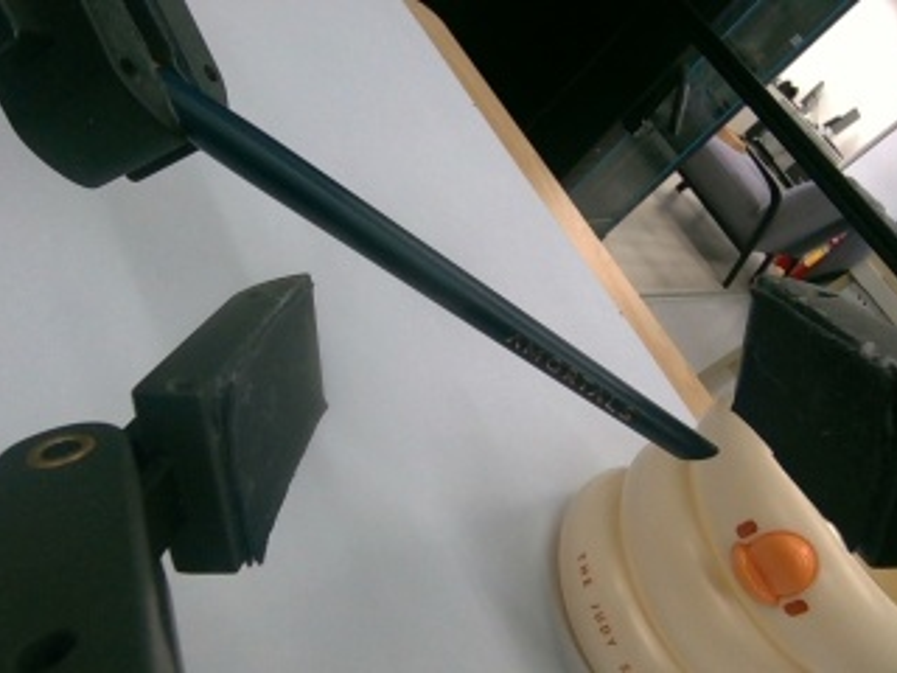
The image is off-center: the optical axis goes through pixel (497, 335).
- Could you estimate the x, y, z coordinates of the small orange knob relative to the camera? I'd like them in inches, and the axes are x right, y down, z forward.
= (3.0, 2.3, 6.4)
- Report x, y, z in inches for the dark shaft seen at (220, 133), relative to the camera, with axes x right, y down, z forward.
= (-1.7, -1.3, 3.8)
